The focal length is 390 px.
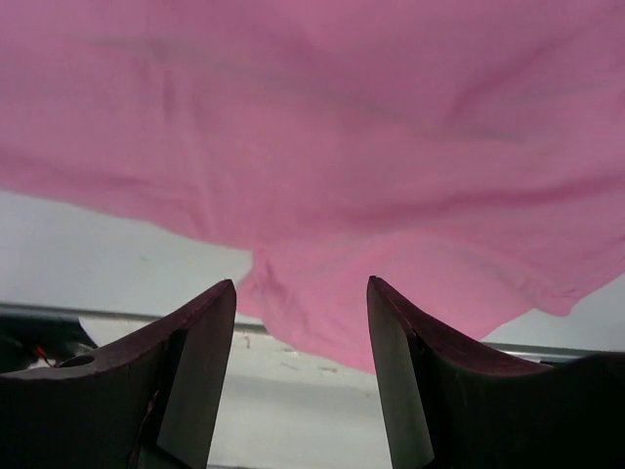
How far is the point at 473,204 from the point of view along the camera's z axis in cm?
20.6

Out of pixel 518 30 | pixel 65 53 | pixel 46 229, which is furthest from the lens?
pixel 46 229

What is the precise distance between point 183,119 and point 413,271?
0.165m

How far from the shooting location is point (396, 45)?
0.158 meters

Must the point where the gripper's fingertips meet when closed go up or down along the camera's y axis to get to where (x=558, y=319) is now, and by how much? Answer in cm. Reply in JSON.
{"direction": "down", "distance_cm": 3.8}

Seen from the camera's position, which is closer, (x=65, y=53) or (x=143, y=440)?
(x=143, y=440)

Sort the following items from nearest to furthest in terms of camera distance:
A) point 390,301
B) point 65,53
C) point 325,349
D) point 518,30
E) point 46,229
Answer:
point 390,301 < point 518,30 < point 65,53 < point 46,229 < point 325,349

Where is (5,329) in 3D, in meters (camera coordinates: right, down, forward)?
(-0.308, 0.092, 0.381)

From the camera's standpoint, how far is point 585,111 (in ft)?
0.534

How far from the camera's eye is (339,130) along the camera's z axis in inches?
7.38

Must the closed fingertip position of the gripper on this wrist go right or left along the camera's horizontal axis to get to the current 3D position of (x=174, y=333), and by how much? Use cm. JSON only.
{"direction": "left", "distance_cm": 2.8}

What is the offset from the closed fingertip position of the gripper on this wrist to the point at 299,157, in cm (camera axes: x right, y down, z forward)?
(-0.3, -6.1, 5.3)

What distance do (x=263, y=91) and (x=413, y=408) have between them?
151 millimetres

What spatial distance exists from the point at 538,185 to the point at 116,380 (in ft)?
0.653

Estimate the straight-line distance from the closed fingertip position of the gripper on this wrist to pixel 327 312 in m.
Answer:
0.159

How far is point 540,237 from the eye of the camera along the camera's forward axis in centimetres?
21.4

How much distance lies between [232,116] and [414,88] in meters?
0.088

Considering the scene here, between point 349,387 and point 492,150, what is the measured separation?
29.6 centimetres

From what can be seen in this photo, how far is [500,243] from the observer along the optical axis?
0.222 meters

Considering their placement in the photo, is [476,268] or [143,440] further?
[476,268]

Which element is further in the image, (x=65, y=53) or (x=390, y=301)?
(x=65, y=53)

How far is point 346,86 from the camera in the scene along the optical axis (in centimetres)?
17.3

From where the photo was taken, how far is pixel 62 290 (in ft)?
1.132

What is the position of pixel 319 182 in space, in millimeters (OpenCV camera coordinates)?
(3, -30, 211)

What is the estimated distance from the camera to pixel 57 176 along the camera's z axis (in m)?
0.243

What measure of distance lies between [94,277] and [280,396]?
0.244 metres

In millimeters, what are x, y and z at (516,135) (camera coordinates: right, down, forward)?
(92, -46, 174)
